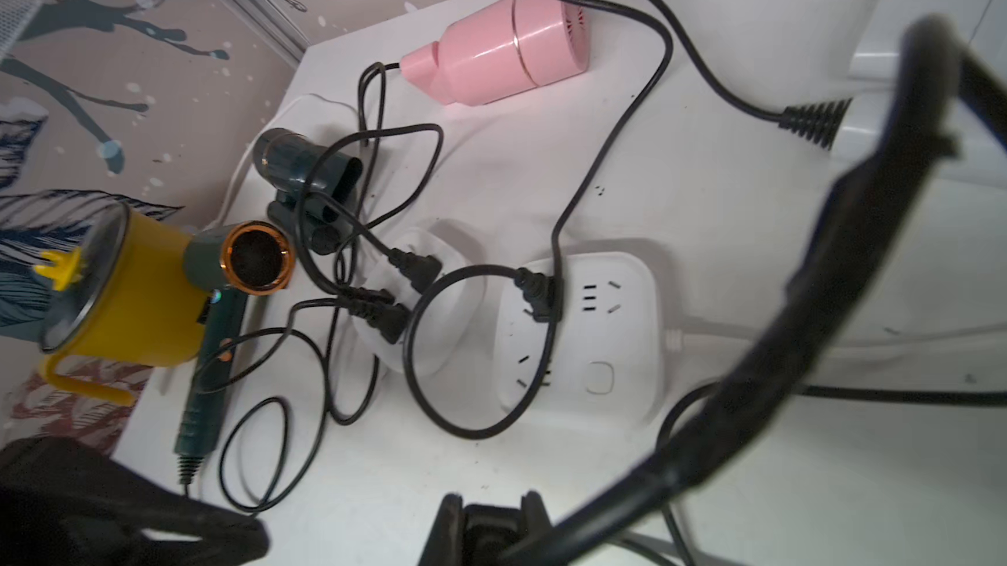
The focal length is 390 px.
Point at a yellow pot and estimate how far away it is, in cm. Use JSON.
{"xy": [125, 312], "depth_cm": 41.3}
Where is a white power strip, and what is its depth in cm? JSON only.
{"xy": [604, 380], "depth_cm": 21.0}
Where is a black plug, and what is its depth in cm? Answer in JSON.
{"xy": [535, 283], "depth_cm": 21.6}
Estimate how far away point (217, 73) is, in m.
0.616
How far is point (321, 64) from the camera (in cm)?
60.7
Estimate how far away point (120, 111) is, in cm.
53.5
